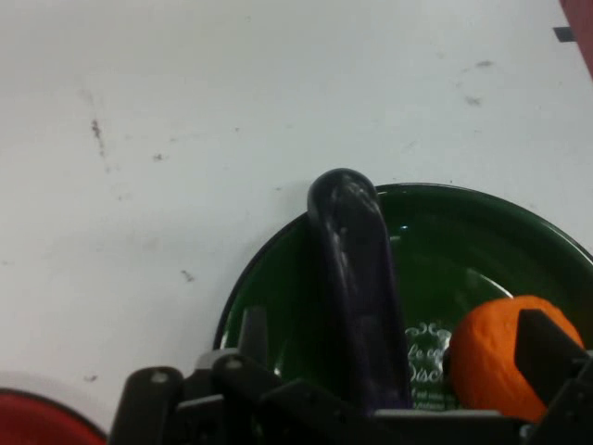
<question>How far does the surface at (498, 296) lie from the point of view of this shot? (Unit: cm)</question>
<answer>33.2</answer>
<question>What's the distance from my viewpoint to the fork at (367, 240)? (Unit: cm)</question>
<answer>Fork not found.</answer>
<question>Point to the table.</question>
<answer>(185, 92)</answer>
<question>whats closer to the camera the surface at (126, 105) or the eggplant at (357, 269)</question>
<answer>eggplant at (357, 269)</answer>
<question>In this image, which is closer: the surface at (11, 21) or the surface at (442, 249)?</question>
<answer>surface at (442, 249)</answer>
